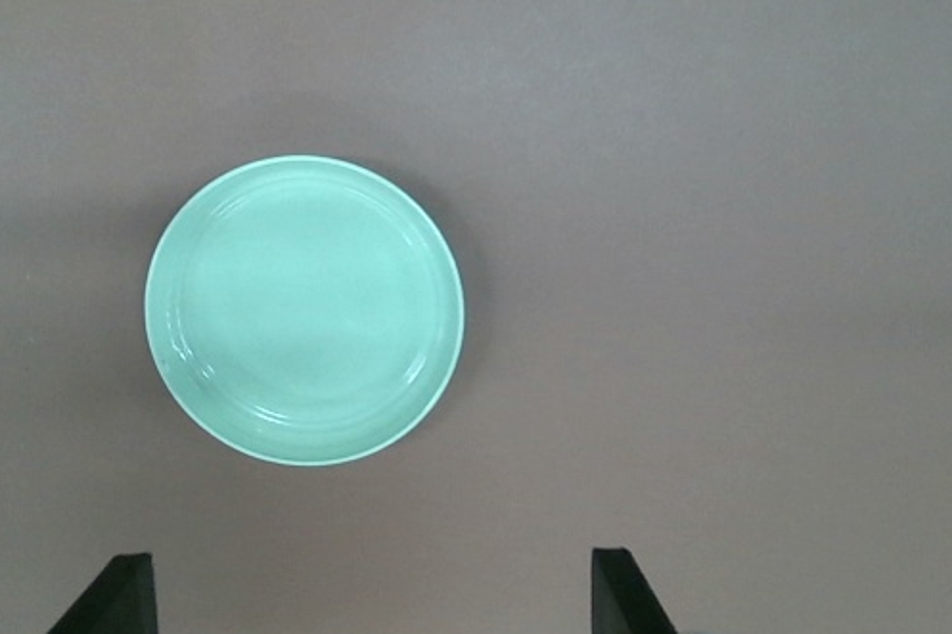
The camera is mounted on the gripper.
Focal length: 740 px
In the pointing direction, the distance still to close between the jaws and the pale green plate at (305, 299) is 0.32 metres.
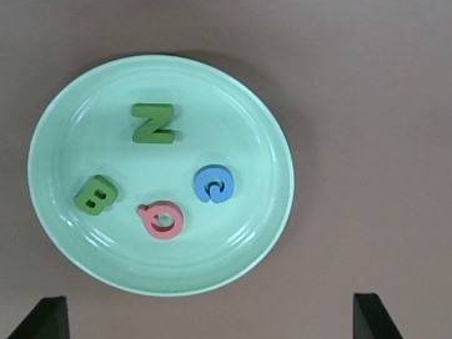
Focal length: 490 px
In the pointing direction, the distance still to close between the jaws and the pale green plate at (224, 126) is 0.21 metres.
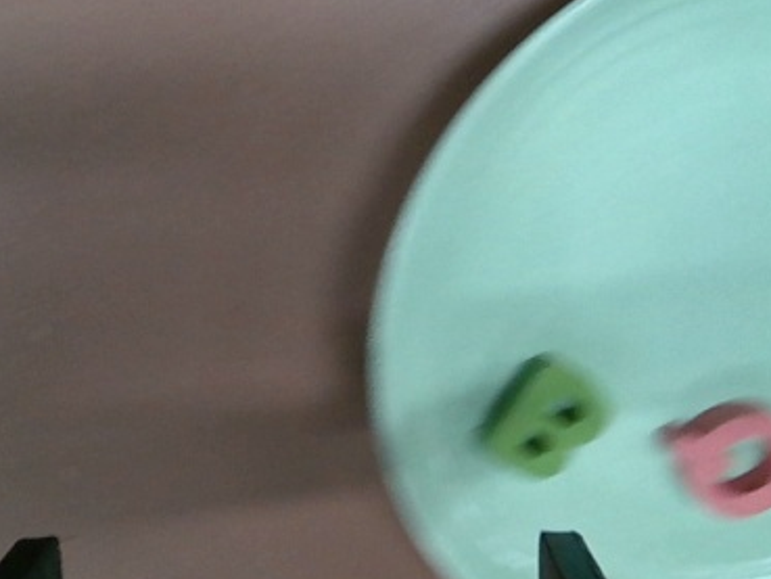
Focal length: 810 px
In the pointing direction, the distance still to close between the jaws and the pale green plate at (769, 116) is 0.04 metres.
